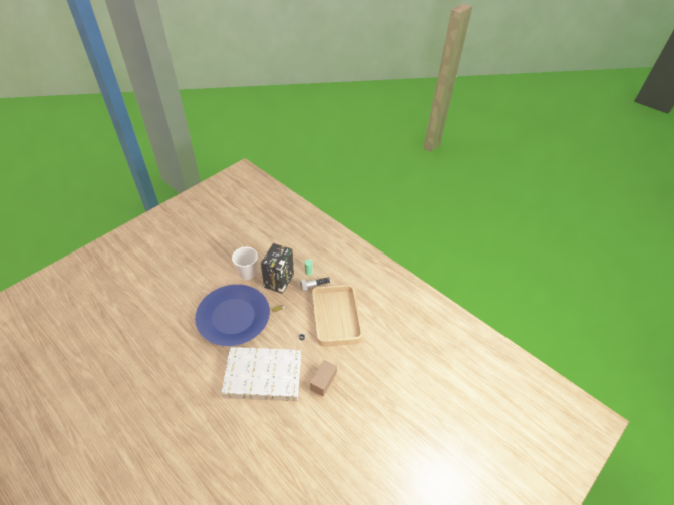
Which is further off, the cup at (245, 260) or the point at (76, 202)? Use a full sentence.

Between the cup at (245, 260) and the point at (76, 202), the greater distance from the camera belongs to the point at (76, 202).

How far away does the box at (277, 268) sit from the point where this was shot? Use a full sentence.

The box at (277, 268) lies at roughly 1.27 m from the camera.

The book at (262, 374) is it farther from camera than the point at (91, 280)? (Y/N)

N

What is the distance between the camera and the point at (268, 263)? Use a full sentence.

From the viewpoint of this photo, the point at (268, 263) is 1.28 m away.

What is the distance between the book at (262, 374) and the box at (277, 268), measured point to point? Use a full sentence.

Going straight from the book at (262, 374) to the box at (277, 268) covers 0.29 m.

